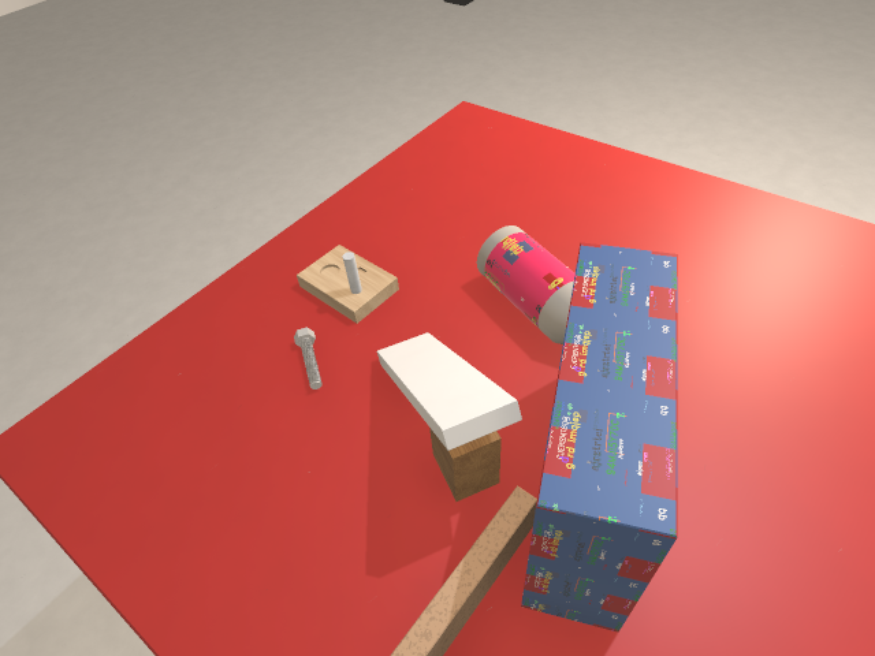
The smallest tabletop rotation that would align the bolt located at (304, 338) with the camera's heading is 15°.
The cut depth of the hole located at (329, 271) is 0.4 centimeters.
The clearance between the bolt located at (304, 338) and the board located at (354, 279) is 4.1 centimeters.
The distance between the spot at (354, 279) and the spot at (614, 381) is 34.4 centimeters.
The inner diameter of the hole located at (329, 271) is 2.3 centimeters.
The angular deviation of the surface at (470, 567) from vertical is 90°.
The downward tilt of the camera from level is 48°.
